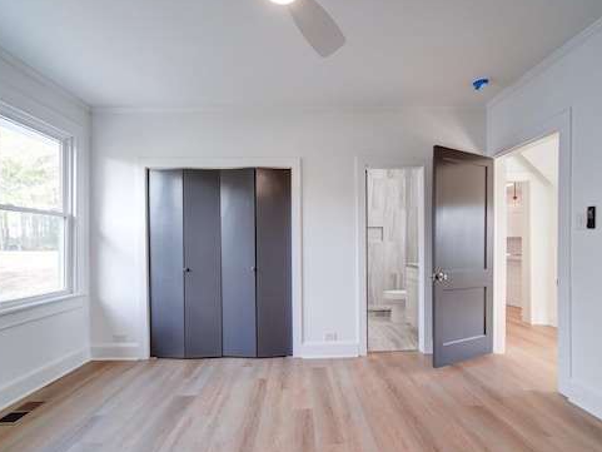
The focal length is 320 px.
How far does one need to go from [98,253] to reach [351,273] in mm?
2630

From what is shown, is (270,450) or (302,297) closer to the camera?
(270,450)

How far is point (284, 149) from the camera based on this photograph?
3.42 meters

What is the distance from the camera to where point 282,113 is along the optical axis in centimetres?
345

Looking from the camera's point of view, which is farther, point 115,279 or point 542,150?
point 542,150

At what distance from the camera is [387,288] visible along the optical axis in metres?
5.48

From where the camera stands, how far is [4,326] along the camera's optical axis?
236cm

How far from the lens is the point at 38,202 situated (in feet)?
9.45

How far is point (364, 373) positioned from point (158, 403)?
1712 mm

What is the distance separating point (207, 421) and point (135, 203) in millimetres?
2271

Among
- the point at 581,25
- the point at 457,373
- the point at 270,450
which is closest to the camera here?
the point at 270,450

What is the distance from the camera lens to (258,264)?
3320 mm

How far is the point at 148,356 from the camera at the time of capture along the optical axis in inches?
129

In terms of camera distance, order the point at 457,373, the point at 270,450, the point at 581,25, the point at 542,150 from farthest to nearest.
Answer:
1. the point at 542,150
2. the point at 457,373
3. the point at 581,25
4. the point at 270,450

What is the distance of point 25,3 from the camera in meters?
2.01

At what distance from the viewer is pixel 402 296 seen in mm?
4761

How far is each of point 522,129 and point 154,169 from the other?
3.52m

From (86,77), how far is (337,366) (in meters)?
3.39

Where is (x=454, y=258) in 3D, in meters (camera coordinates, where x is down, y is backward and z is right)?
(0.33, -3.09, 1.48)

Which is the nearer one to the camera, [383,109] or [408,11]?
[408,11]

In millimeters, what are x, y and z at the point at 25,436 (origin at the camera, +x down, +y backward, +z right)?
(1308, -1937, -1702)

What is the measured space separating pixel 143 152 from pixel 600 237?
3937mm

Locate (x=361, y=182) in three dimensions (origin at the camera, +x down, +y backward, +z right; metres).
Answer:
(-0.44, -3.40, 0.63)
